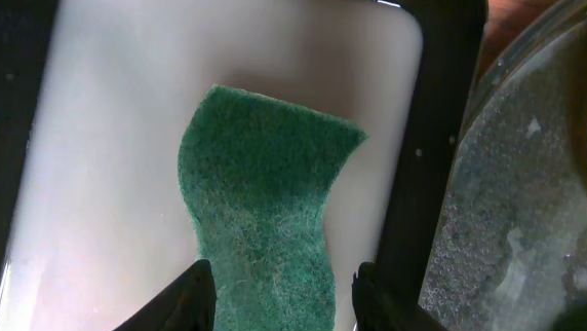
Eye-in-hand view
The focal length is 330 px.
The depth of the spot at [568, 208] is 16.8 cm.
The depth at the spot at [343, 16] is 15.6 cm.
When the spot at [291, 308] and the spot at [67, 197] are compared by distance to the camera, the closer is the spot at [291, 308].
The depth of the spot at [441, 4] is 13.9 cm.
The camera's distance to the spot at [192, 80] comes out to 15.5 cm.
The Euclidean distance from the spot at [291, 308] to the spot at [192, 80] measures 11.0 cm.
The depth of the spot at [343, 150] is 13.3 cm.
